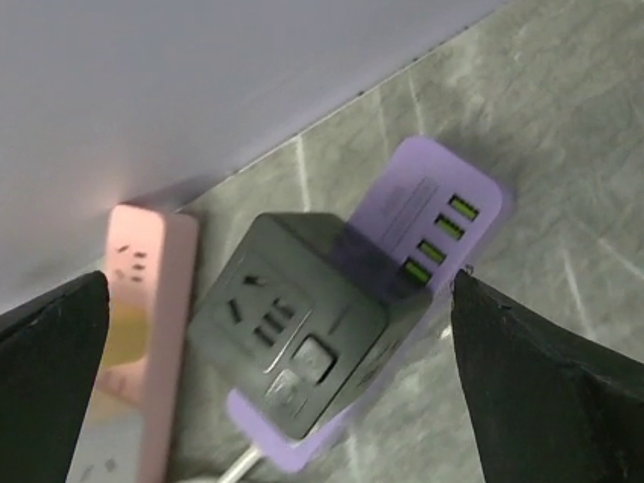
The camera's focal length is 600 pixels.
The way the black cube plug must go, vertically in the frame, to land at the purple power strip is up.
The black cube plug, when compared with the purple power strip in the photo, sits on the left.
